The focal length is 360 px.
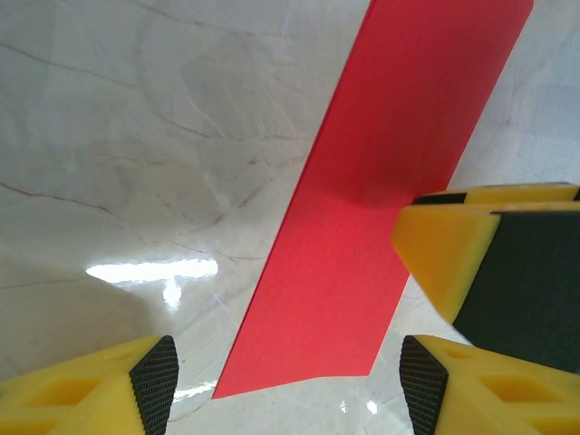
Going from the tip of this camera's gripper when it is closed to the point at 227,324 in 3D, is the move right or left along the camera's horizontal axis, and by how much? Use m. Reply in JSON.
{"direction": "left", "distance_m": 0.019}

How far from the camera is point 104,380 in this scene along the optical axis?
0.067m

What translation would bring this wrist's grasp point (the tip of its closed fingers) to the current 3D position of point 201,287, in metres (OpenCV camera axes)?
(-0.025, -0.015, 0.009)

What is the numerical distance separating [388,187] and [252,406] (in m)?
0.102

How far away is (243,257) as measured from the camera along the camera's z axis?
10.8 centimetres

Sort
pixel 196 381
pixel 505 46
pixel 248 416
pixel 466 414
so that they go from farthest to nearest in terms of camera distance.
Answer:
pixel 505 46 → pixel 248 416 → pixel 196 381 → pixel 466 414

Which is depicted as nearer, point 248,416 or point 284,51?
point 284,51

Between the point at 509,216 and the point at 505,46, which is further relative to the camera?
the point at 505,46

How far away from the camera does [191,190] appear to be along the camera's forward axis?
0.089 m

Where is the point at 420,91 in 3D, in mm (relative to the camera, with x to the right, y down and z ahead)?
(52, -48, 135)

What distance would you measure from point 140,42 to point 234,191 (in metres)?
0.042

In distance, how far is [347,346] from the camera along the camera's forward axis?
0.549ft

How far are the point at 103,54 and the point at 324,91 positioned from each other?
0.060 metres

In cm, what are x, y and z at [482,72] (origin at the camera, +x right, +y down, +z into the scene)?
(8.9, -6.6, 15.9)

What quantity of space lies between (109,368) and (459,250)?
94 millimetres

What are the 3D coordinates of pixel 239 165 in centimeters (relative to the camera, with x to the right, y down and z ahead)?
(-1.2, -1.4, 9.5)

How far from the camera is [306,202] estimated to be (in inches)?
4.60

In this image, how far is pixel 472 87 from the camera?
0.158m

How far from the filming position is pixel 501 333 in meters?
0.099

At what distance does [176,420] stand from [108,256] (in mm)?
65

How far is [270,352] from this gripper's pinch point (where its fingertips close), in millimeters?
42

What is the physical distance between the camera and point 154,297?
93 millimetres

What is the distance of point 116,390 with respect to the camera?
64 mm

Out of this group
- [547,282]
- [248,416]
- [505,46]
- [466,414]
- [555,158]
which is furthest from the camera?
[555,158]

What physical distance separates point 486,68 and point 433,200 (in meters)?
0.066

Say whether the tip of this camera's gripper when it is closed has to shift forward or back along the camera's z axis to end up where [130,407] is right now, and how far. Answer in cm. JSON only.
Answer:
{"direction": "back", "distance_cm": 2.5}

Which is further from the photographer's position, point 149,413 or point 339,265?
point 339,265
